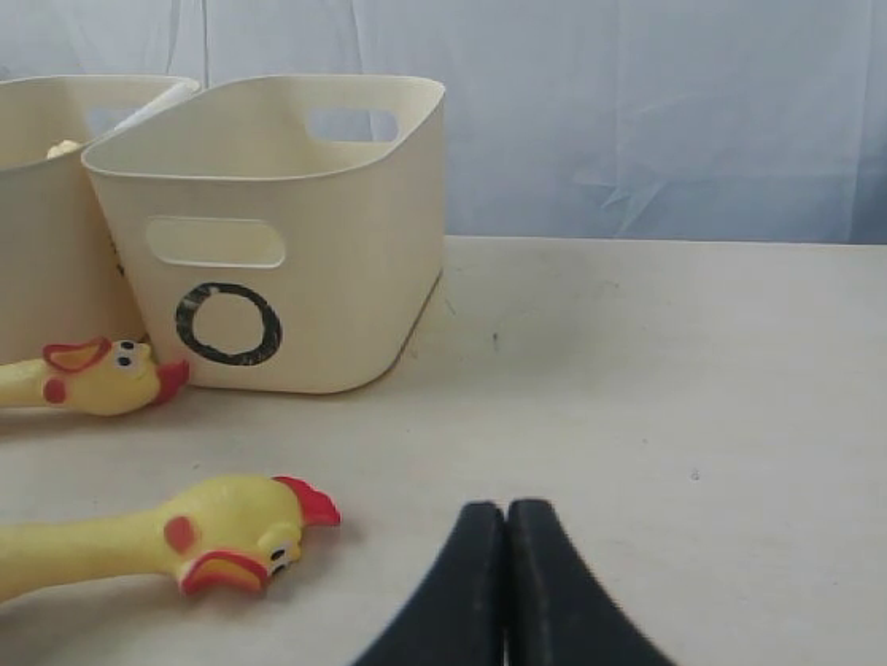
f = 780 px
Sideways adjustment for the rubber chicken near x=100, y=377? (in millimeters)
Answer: 226 mm to the left
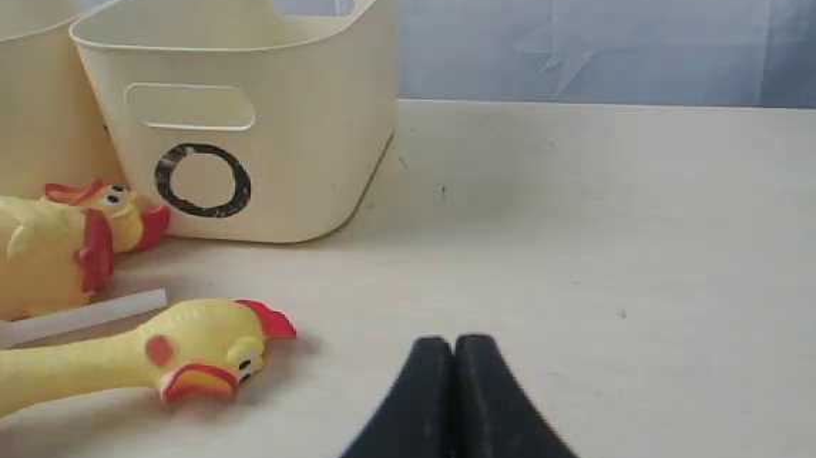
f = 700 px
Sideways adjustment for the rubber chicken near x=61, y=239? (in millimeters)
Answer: 225 mm to the left
